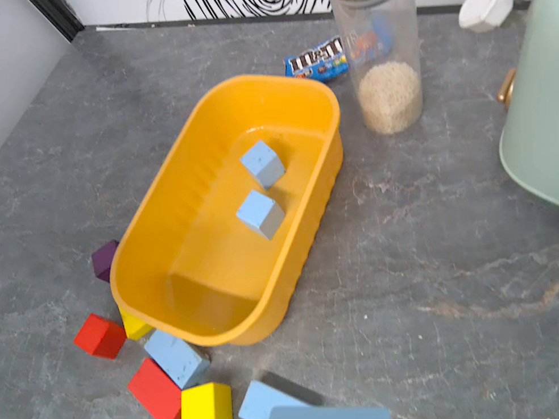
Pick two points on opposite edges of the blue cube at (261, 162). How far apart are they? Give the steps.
Physical size ≈ 4.0 cm
Edges: (249, 150), (278, 179)
Size in pixels = √((278 - 249)² + (179 - 150)²) = 41 px
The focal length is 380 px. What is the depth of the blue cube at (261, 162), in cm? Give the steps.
Distance from the camera = focal length × physical size / size in pixels = 380 × 4.0 / 41 = 37.1 cm
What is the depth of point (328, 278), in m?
0.348
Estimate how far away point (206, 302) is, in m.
0.370
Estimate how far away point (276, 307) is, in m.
0.312
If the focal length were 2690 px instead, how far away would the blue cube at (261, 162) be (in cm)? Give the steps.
Distance from the camera = focal length × physical size / size in pixels = 2690 × 4.0 / 41 = 262.4 cm
